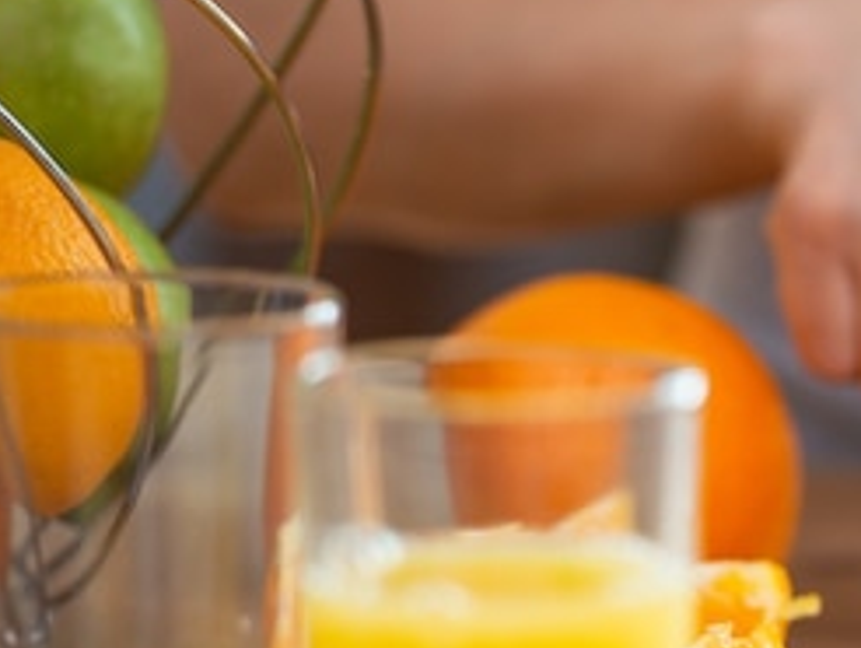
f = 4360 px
Which has the larger depth value, pixel [537, 29] or the whole orange at [733, 394]?
[A] the whole orange at [733, 394]
[B] pixel [537, 29]
=> B
Measure pixel [481, 148] to the whole orange at [733, 394], straight line.
[A] 22.5 cm
[B] 12.3 cm
=> A
Compare the depth of pixel [481, 148] and pixel [169, 593]. Which is farther?
[A] pixel [169, 593]
[B] pixel [481, 148]
=> B
How far away does pixel [477, 436] sit from the point where this was shot?
[A] 8.0 cm
[B] 16.4 cm
[C] 68.0 cm
[D] 33.4 cm
=> C
What's the spatial distance between pixel [477, 436] and pixel [169, 593]?
[A] 7.4 cm
[B] 14.9 cm
=> A
